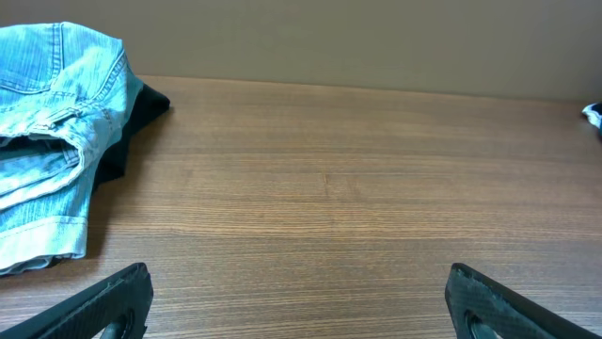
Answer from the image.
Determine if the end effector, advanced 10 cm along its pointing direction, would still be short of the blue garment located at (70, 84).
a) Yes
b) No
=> a
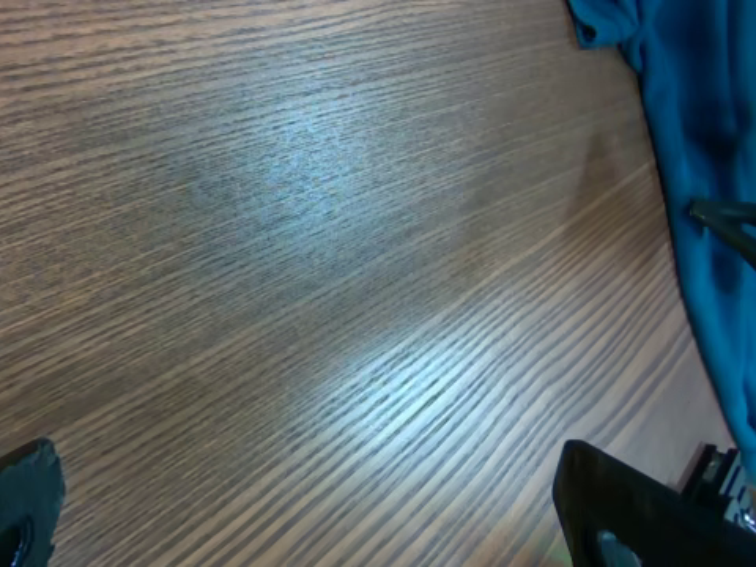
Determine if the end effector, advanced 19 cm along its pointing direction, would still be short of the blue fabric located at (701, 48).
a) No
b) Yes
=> b
